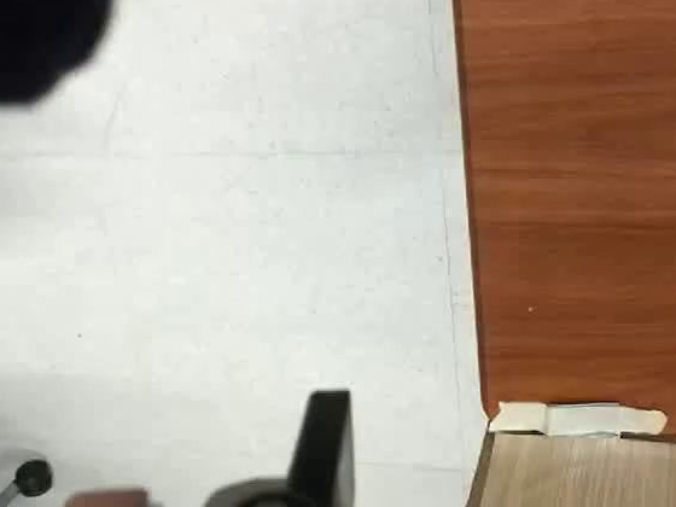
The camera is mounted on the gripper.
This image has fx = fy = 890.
Input: How far away does the spot at <93, 456> sit from the point where this was shot (feet)?
Output: Approx. 6.4 ft.
Input: Tell me the distance from the viewpoint to the spot at <39, 402>. Report lengths in feet.
Output: Approx. 6.3 ft.
Input: Taking depth into account, what's the distance between the spot at <392, 40> and the spot at <39, 402> (feet)?
Output: Approx. 3.6 ft.
Input: Which object, the spot at <392, 40> or the spot at <51, 443>, has more distance to the camera?
Output: The spot at <51, 443>.
